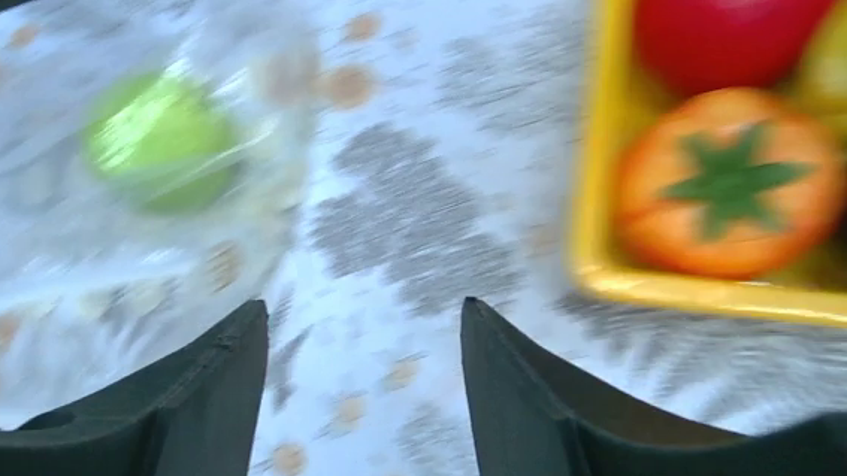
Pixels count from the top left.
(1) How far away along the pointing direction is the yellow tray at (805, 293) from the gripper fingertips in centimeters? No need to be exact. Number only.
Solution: 3
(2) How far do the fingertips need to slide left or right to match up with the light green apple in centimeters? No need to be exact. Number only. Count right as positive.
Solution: -11
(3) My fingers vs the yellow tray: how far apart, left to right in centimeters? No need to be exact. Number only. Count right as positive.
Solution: 15
